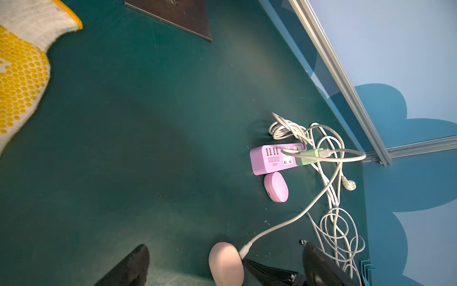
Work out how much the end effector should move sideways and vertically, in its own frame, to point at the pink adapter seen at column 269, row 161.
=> It's 7.8 centimeters to the right and 5.0 centimeters down.
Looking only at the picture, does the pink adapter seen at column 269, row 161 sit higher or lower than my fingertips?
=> In the picture, the pink adapter seen at column 269, row 161 appears higher than the fingertips.
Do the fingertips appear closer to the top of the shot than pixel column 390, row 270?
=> Yes.
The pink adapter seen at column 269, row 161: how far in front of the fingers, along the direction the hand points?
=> About 18.9 centimeters, forward only.
